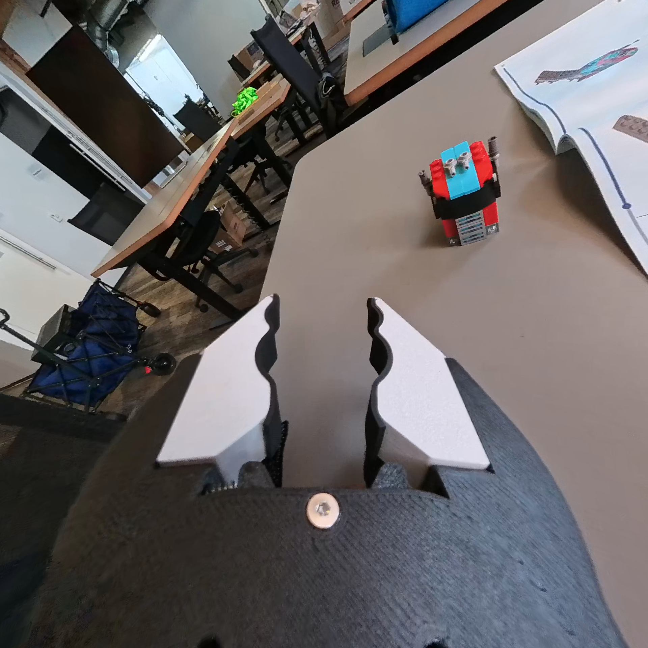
range to the red model at [462, 196]	17 centimeters
shallower of the spot at [473, 83] and the spot at [23, 158]	The spot at [473, 83]
camera range to the spot at [1, 113]	362 centimeters
the spot at [74, 381] camera distance	174 centimeters
